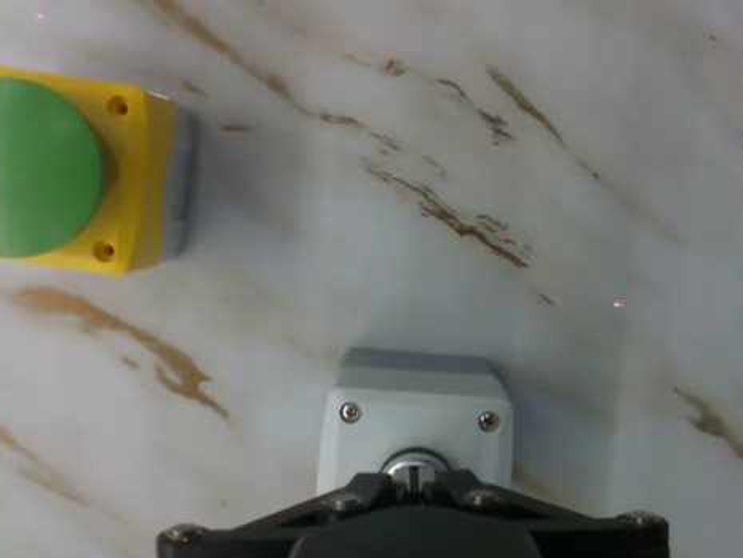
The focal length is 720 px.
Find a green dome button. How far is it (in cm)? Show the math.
Pixel: (11, 159)
Edge pixels: (11, 79), (11, 256)
Span in the image = 256 − 79 = 177 px
Real span ≈ 5.9 cm
Distance = focal length × real span / span in the image = 720 × 5.9 / 177 = 24.0 cm
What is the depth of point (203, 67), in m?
0.324
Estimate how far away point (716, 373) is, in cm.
35.1
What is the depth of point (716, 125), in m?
0.338
